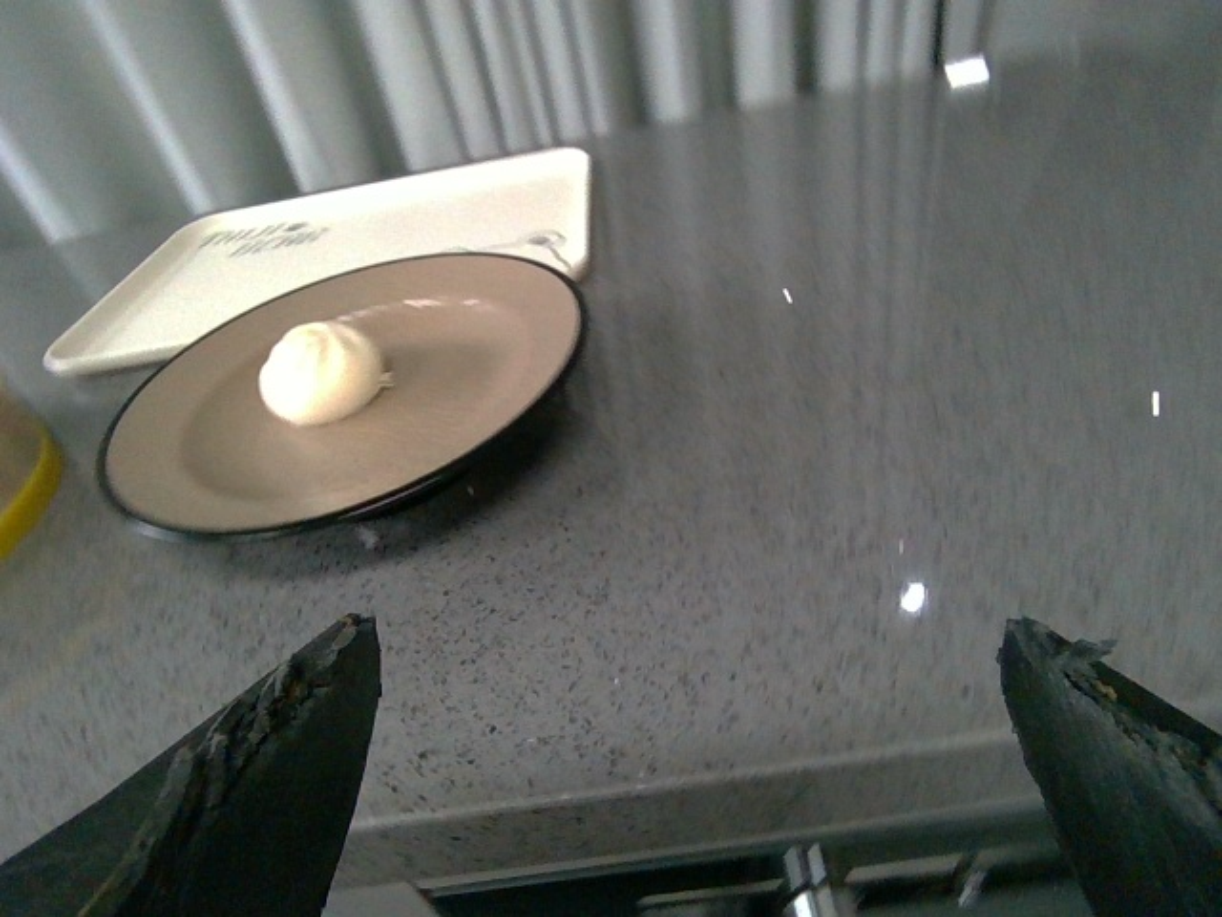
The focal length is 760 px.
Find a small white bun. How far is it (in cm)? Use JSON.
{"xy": [321, 373], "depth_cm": 34.7}
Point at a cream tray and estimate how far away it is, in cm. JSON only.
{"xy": [384, 228], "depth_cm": 62.2}
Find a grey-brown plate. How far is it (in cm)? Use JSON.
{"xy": [461, 365], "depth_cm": 38.3}
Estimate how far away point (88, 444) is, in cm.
44.1
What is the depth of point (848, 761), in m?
0.216
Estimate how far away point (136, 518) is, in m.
0.284
